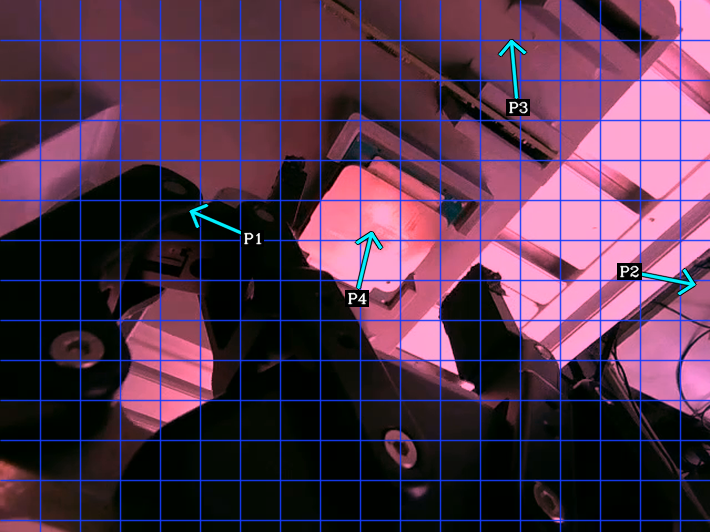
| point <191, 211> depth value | 10.1 centimeters |
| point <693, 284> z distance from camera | 104.6 centimeters |
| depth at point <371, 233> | 15.6 centimeters |
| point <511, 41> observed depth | 13.4 centimeters |
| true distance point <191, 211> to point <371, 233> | 7.0 centimeters |
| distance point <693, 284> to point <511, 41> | 119.9 centimeters |
